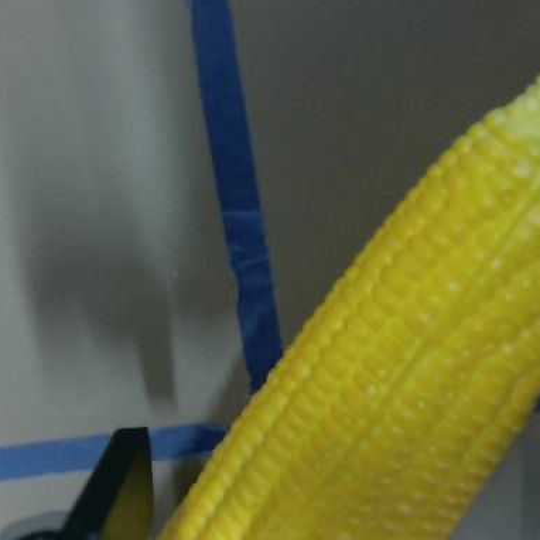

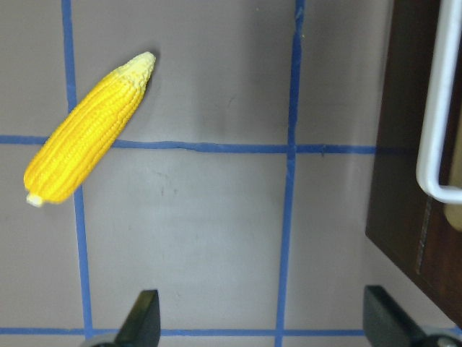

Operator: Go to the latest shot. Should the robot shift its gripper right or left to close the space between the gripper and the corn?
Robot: Left.
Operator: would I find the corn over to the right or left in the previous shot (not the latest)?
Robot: Right.
